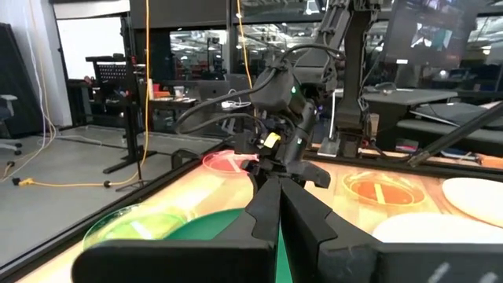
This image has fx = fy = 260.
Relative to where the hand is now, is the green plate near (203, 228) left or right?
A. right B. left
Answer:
B
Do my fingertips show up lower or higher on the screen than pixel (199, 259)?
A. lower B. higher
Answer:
B
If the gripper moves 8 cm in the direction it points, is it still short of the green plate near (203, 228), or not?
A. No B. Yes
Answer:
B
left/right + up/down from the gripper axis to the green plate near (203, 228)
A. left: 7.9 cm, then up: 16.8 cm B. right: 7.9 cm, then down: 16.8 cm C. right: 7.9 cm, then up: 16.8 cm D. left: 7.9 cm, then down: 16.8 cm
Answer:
D
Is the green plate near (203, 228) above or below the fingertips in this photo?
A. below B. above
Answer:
A
